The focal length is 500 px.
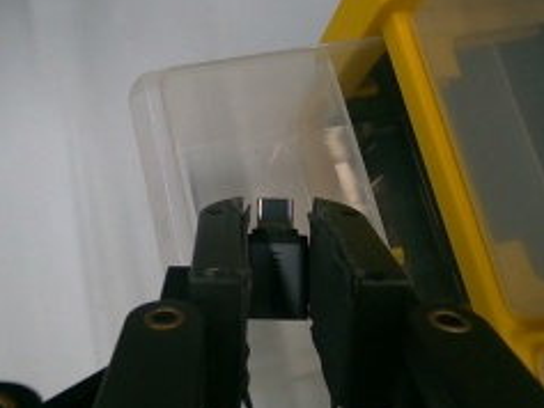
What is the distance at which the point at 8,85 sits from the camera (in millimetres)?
272

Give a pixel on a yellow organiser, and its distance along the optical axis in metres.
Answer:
(409, 99), 0.190 metres

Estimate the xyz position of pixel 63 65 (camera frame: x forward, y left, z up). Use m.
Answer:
(0.282, 0.123, 0.082)

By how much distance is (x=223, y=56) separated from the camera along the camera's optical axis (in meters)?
0.30

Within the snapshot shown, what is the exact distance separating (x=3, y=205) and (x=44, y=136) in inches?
1.75

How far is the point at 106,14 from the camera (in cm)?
29.7

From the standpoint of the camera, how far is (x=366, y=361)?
0.07 meters

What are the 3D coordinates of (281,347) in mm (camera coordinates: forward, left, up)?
(265, -4, -76)

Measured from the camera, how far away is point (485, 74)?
161 mm

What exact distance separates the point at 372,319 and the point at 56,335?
21.6 cm

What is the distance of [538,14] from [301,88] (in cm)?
9.8

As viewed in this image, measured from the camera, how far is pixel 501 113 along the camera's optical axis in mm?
157

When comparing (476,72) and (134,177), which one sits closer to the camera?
(476,72)

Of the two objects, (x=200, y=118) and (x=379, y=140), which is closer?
(x=200, y=118)

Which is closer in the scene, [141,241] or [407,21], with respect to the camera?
[407,21]

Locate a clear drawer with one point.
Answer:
(246,138)

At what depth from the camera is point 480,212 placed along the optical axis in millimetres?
170

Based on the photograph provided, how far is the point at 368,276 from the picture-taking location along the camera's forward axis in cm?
7.5

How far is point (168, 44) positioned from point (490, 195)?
211mm

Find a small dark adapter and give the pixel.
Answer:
(274, 239)
